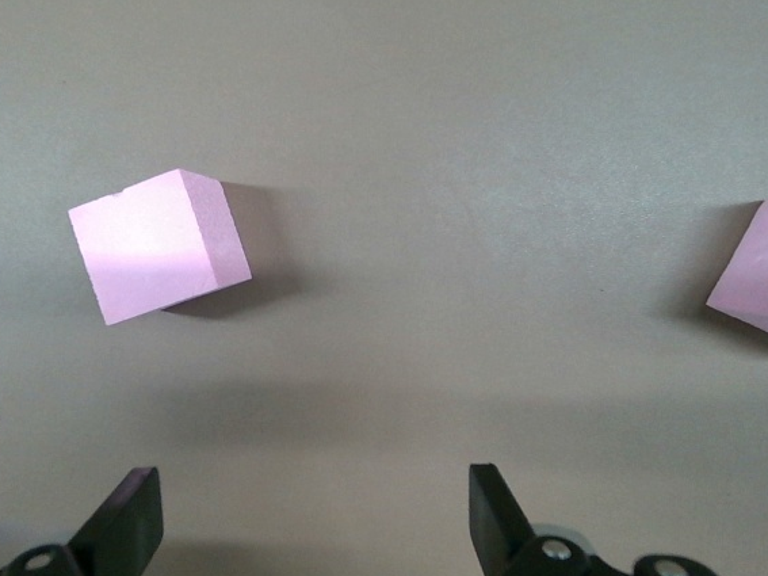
The lateral correction needed for the light pink block near (747,293) is to the right.
Projected onto the approach axis, the distance from the fingertips to the light pink block near (747,293) comes to nine centimetres.
In the tool frame, the light pink block near (747,293)'s up/down displacement from the approach line is four centimetres up.
